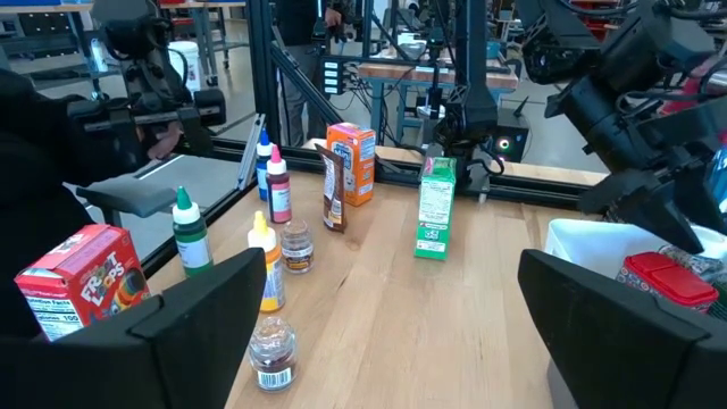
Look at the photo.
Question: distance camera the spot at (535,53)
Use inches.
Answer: 17.2 inches

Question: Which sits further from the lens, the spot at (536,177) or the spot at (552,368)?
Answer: the spot at (536,177)

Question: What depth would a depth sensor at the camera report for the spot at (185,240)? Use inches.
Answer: 16.4 inches

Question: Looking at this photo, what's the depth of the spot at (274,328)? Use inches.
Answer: 12.4 inches

